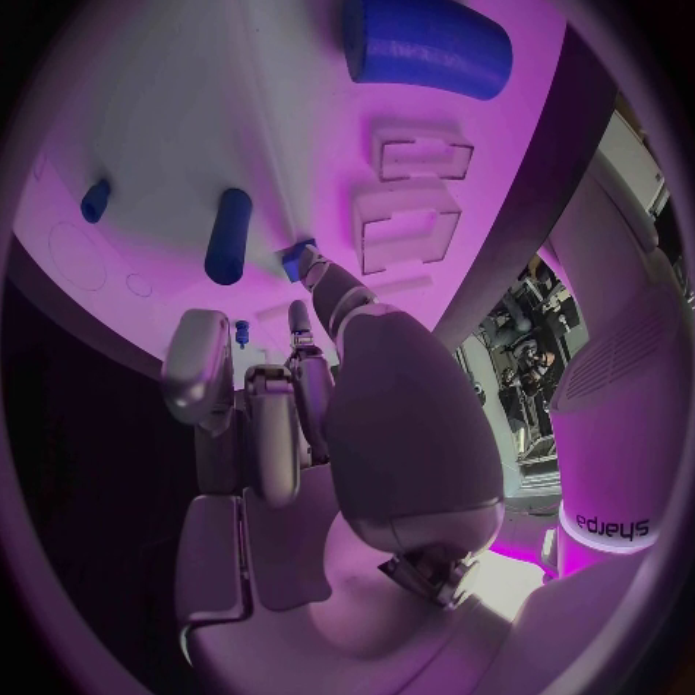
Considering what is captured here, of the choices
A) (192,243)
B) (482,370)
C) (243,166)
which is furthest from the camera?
(482,370)

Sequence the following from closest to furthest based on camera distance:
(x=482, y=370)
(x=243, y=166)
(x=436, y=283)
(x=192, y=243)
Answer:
(x=243, y=166) < (x=192, y=243) < (x=436, y=283) < (x=482, y=370)

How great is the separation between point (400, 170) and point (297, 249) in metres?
0.076

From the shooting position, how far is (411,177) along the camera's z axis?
0.294ft

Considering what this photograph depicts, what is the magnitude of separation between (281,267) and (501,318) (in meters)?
2.725

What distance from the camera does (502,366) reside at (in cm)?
227.3

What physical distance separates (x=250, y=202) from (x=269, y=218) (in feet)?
0.047

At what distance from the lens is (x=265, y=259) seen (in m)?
0.127

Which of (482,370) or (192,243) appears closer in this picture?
(192,243)

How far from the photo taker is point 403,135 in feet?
0.238

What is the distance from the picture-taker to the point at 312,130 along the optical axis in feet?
0.235

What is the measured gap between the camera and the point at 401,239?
0.456 ft

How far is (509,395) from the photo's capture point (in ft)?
7.213

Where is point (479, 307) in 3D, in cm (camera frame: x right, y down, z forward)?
(22.2, -5.3, 28.7)

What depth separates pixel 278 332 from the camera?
19.4cm

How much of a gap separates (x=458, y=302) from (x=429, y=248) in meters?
0.153

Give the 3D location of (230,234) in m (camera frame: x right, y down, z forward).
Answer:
(-0.047, -0.036, 0.066)

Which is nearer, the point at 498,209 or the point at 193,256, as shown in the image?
the point at 193,256

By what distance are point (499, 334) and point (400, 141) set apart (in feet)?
8.602

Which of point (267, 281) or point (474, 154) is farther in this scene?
point (267, 281)

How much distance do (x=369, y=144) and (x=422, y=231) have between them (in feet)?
0.241

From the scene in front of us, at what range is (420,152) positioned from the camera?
0.089 m

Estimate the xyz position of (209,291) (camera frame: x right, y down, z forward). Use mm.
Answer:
(-109, -36, 131)
